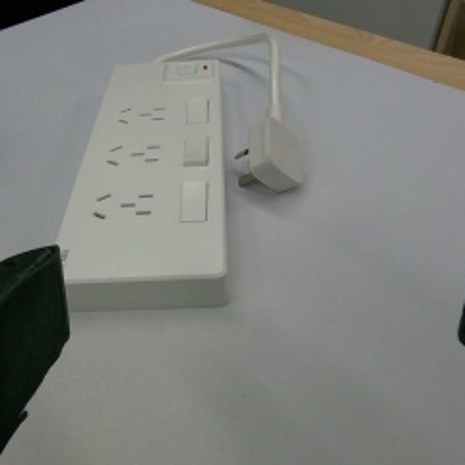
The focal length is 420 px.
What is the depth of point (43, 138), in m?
0.32
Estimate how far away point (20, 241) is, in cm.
24.5
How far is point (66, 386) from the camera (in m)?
0.18
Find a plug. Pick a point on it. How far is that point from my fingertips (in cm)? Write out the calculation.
Where the fingertips would meet: at (257, 256), depth ≈ 11.2 cm
Plug: at (274, 152), depth ≈ 23.8 cm
Ahead = object depth - fingertip depth = 23.8 - 11.2 = 12.6 cm
Right of the fingertips ≈ 1.9 cm
Down from the fingertips ≈ -5.2 cm
Total distance = sqrt(ahead^2 + right^2 + down^2) = sqrt(12.6^2 + 1.9^2 + (-5.2)^2) = 13.8 cm
